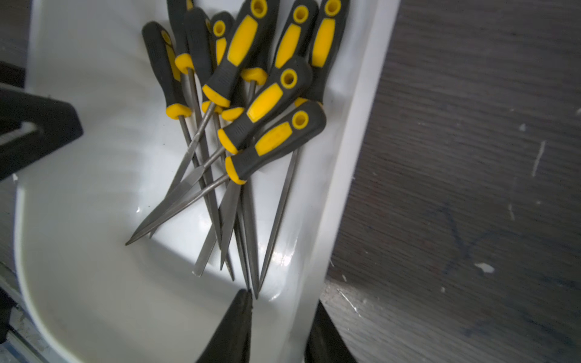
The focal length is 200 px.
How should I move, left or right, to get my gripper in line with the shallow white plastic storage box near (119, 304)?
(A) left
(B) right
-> A
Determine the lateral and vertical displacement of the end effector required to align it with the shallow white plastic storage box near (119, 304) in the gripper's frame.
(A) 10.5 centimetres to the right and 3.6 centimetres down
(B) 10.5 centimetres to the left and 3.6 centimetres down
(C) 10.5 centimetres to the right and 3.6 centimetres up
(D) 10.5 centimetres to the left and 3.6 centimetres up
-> B
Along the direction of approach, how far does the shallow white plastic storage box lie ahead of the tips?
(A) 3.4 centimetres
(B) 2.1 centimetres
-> B
